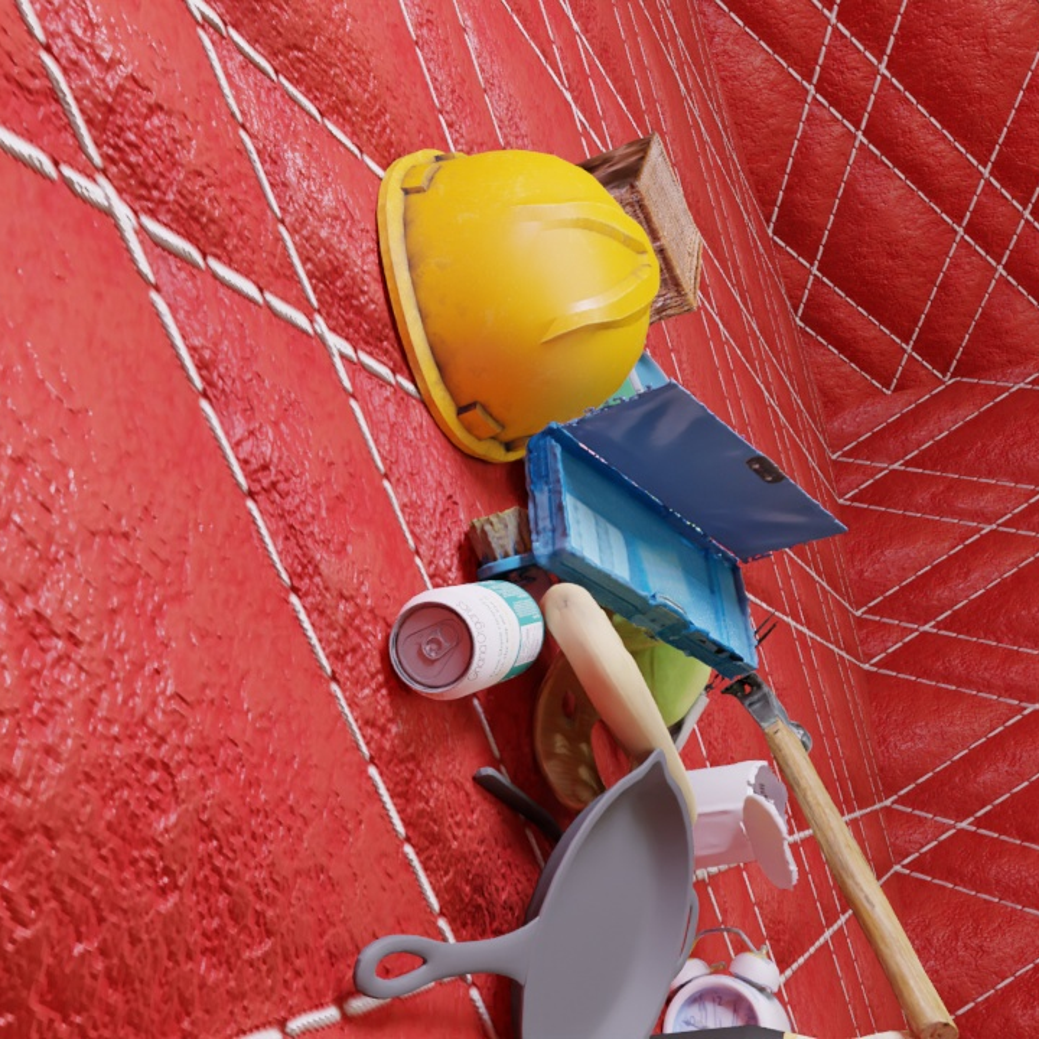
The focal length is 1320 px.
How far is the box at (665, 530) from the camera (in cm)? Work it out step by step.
Endpoints: (526, 456), (845, 528)
Physical size: about 20.2 cm
Size in the image = sqrt((845 - 526)^2 + (528 - 456)^2) = 327 px
Distance = focal length * physical size / size in the image = 1320 * 20.2 / 327 = 81.5 cm
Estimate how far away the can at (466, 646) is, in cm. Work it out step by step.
Endpoints: (388, 639), (544, 639)
Physical size: about 8.0 cm
Size in the image = 544 - 388 = 156 px
Distance = focal length * physical size / size in the image = 1320 * 8.0 / 156 = 67.7 cm
